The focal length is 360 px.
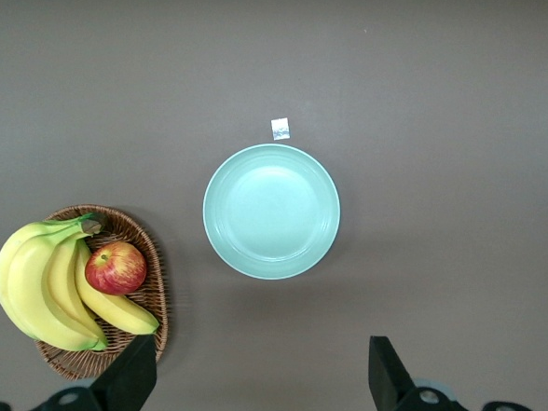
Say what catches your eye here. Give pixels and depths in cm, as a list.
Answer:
- small white tag (280,129): 53.8 cm

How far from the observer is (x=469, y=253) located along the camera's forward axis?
538mm

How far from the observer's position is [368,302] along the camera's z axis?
1.813 feet

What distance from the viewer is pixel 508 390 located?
55.2 centimetres

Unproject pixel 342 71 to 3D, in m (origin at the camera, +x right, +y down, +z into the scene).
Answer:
(0.101, -0.197, 0.526)

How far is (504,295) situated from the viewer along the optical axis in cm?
54.1

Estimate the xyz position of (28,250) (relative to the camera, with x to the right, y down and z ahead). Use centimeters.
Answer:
(-30.8, 5.6, 46.0)

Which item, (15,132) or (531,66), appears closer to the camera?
(531,66)

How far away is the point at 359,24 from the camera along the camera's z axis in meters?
0.52

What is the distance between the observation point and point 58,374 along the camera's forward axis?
0.59 m

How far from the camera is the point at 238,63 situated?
0.53 meters

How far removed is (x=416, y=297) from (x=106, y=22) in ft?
2.04

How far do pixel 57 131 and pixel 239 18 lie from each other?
32.4 cm

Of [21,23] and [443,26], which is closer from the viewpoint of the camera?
[443,26]

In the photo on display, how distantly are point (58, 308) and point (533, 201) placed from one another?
0.69 meters

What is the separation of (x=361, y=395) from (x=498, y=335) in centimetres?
23.5

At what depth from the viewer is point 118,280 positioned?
1.643 feet
